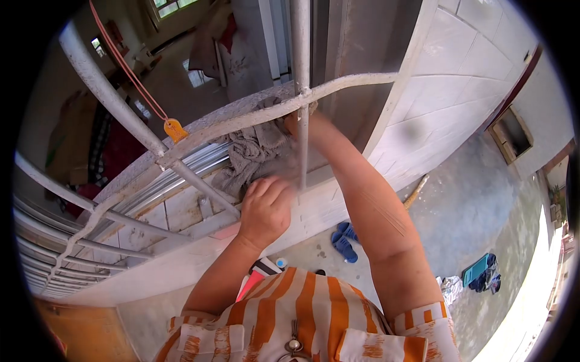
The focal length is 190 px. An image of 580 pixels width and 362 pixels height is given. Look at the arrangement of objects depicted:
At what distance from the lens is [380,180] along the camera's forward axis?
0.237 m

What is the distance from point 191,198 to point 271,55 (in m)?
0.416

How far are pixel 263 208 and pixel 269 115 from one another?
16.0 cm

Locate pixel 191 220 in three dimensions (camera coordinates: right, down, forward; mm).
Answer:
(-211, 54, 320)

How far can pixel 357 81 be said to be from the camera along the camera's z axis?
0.136 metres

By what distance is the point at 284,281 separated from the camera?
35.5 cm

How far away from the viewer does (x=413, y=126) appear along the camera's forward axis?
11.58 inches

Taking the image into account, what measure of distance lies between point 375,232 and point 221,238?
340 millimetres

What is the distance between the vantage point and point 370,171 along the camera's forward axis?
23.9 cm

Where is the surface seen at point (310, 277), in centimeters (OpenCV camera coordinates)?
(2.5, 18.5, 37.6)

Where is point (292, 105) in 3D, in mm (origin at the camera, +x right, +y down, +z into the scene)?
(-5, -67, 131)

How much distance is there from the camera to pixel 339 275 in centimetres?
123.5

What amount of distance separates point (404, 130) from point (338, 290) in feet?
1.043

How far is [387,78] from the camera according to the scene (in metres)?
0.146

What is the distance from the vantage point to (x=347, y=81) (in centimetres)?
13.2

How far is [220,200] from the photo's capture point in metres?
0.224
